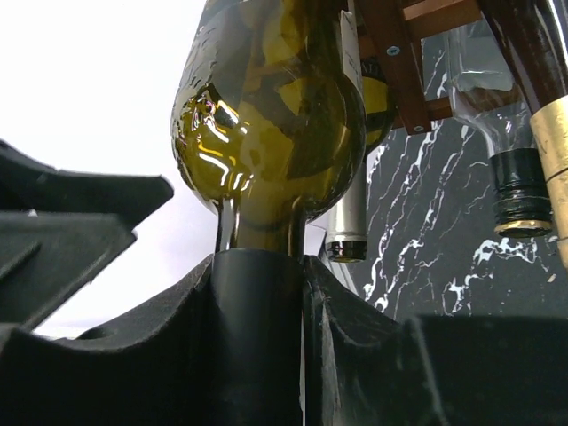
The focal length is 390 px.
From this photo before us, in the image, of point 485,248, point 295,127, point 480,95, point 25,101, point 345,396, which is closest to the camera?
point 345,396

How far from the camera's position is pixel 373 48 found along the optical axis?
22.9 cm

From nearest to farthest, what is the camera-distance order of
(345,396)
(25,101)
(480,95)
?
(345,396) < (480,95) < (25,101)

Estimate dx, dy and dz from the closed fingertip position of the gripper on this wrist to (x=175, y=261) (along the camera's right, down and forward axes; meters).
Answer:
(-0.182, 0.066, 0.525)

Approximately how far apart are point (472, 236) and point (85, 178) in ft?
1.069

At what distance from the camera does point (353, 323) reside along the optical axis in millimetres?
78

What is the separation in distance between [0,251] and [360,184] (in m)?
0.209

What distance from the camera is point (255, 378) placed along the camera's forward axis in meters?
0.100

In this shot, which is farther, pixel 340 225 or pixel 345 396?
pixel 340 225

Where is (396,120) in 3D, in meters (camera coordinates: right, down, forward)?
(0.085, -0.070, 0.292)

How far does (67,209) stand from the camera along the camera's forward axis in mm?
240

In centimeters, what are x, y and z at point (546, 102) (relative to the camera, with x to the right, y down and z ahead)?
(9.1, -3.9, 13.4)

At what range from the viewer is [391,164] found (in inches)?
20.31

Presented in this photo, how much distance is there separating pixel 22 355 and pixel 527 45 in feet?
0.565

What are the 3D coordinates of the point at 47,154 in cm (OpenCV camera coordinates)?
(-32.9, -8.1, 52.9)

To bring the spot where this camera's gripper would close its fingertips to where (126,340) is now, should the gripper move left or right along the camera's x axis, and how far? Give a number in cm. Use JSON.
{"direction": "left", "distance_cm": 1.7}

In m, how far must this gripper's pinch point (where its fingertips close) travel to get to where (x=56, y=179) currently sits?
0.163

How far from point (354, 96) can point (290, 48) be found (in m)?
0.026

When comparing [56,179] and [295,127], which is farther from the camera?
[56,179]

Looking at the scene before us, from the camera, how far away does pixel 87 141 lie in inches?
20.87

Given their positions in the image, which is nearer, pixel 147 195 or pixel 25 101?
pixel 147 195

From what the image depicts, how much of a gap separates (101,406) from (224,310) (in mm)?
54

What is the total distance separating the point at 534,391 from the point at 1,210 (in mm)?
262

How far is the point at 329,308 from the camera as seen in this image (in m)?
0.087

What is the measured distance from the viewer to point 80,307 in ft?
2.278

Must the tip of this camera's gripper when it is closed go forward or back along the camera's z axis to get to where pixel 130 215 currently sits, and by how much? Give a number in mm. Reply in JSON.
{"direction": "forward", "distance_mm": 97}

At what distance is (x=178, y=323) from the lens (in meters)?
0.081
